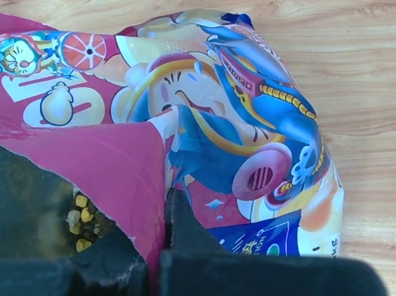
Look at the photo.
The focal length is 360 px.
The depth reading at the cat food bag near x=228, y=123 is 18 cm.
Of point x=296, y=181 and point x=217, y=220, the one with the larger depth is point x=296, y=181.
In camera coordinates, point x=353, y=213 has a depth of 38 cm.
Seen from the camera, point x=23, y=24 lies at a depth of 16 cm.
